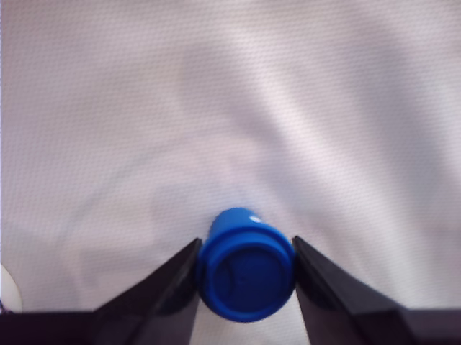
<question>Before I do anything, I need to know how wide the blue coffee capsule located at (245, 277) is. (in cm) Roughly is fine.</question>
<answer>3 centimetres</answer>
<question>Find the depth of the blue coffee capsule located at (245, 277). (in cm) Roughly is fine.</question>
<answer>11 centimetres</answer>
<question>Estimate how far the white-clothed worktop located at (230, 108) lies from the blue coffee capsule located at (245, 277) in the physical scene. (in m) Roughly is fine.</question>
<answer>0.07 metres</answer>
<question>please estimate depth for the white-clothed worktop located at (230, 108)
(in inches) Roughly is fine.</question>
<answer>6 inches</answer>
